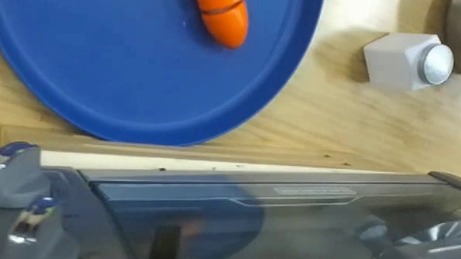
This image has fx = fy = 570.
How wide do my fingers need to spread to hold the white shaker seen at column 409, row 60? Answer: I'd estimate 4.5 centimeters.
